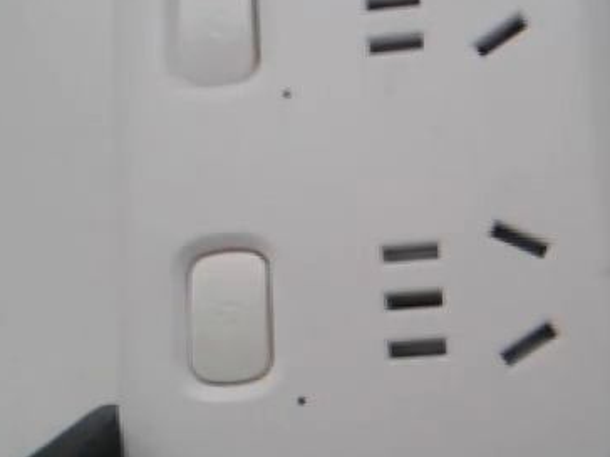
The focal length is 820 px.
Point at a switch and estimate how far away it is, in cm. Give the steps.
Location: (228, 315)
Opposite edges: (229, 251), (229, 384)
Span in pixels = 384 - 251 = 133 px
True span ~ 1.7 cm
Distance = focal length * true span / span in pixels = 820 * 1.7 / 133 = 10.5 cm
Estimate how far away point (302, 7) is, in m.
0.111
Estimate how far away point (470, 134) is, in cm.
10.6
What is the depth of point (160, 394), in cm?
10.5
